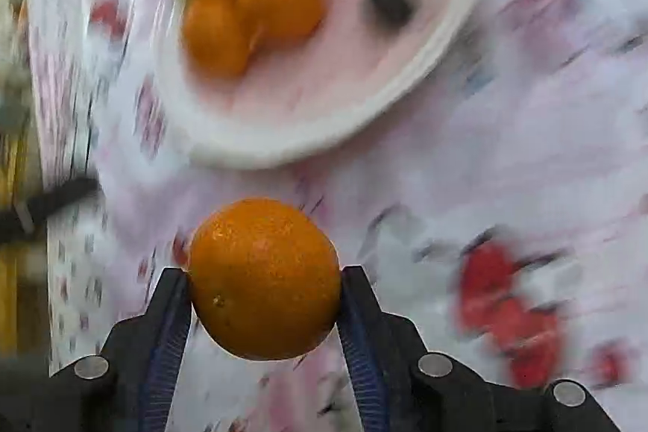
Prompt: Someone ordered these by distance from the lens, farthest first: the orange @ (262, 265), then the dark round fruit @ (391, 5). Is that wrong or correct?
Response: wrong

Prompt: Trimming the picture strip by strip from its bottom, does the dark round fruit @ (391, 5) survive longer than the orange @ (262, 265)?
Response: yes

